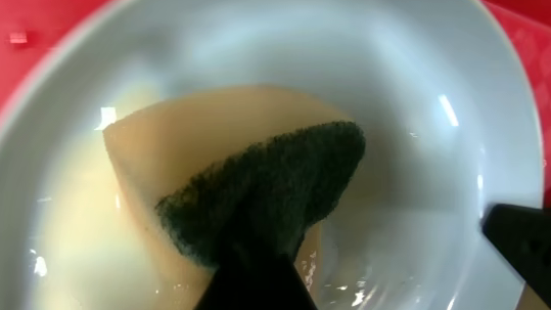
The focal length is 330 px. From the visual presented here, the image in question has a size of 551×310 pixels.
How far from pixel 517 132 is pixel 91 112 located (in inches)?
6.19

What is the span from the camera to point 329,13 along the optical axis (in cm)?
9.9

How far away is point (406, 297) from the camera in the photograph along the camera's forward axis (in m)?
0.146

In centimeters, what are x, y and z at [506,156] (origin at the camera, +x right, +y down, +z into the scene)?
(9.5, 0.0, 14.1)

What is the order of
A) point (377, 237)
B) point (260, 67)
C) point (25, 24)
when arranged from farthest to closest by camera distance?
1. point (377, 237)
2. point (260, 67)
3. point (25, 24)

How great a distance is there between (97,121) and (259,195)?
1.76 inches

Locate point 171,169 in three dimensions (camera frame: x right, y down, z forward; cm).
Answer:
(-2.7, 0.4, 8.5)

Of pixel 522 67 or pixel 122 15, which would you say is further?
pixel 522 67

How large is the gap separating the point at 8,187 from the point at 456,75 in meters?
0.144

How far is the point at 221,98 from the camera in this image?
0.091 meters

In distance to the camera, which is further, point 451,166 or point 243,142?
point 451,166

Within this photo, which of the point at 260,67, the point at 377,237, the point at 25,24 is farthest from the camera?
the point at 377,237

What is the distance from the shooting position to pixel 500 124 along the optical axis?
13.8cm

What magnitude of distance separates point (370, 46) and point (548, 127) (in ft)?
0.379

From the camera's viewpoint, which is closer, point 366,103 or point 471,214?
point 366,103

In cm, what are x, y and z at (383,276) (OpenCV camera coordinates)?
(4.4, 4.9, 13.7)

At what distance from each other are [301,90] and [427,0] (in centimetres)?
5.2

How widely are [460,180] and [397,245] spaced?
3.9cm

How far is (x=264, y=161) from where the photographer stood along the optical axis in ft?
0.281

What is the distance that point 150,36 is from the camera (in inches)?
3.22

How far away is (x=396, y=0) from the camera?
105 mm

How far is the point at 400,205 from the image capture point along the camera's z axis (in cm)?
13.2

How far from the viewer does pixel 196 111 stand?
0.290 ft
